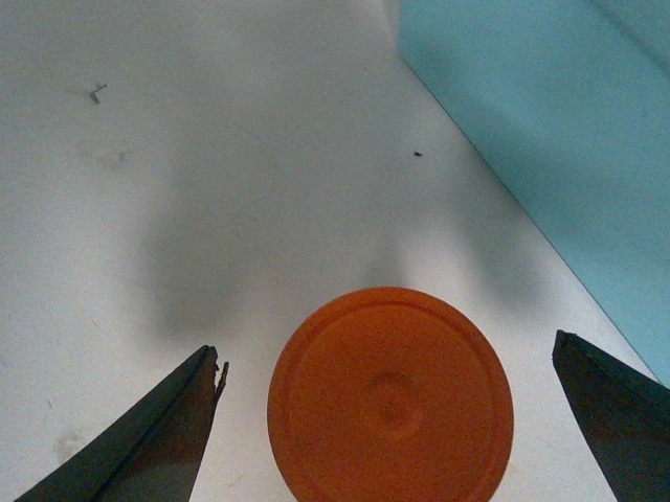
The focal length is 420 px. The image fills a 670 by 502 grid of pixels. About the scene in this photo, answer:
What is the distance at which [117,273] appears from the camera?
0.165 metres

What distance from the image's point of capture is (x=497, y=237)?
177 millimetres

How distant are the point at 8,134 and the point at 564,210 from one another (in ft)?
0.782

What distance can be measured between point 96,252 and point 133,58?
103mm

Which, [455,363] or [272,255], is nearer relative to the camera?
[455,363]

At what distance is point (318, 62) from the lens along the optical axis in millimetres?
207

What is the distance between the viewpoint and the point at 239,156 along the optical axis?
0.185 m

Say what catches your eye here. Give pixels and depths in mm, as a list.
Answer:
- box wall (544, 157): 152 mm

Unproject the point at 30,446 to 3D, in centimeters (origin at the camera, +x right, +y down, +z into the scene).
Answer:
(-10.6, 6.6, 14.3)

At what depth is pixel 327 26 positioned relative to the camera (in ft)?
0.711

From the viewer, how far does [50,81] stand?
7.75 inches

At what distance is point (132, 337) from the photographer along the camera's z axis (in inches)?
6.15

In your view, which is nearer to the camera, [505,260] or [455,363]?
[455,363]

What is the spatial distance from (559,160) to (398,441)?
120 millimetres

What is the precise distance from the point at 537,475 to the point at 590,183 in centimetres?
10.3

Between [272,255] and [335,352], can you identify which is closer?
[335,352]

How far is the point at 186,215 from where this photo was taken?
0.571ft

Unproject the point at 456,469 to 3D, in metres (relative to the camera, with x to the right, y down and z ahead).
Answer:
(0.021, 0.037, 0.072)
